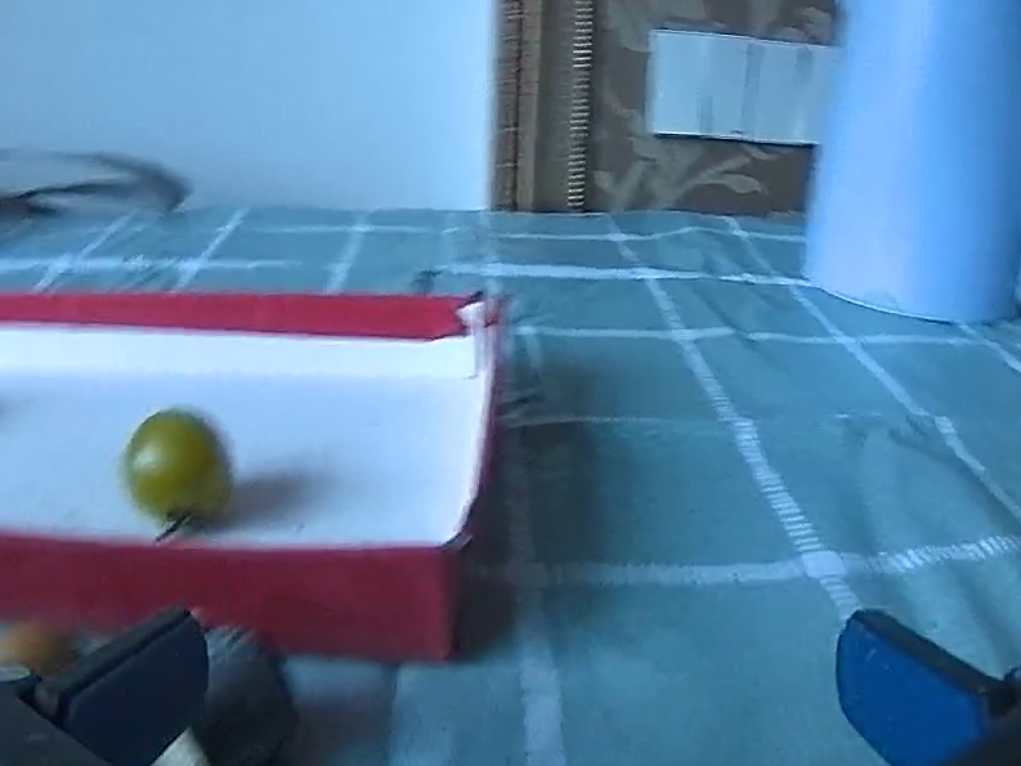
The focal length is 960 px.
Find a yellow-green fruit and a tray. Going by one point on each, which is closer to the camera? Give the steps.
Yellow-green fruit: at (179, 478), depth ≈ 26.9 cm
Tray: at (350, 408), depth ≈ 36.2 cm
Compare the depths: 26.9 < 36.2
Closer to the camera: yellow-green fruit
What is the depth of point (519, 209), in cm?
79.0
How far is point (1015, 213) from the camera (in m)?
0.505
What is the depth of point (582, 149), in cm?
78.1
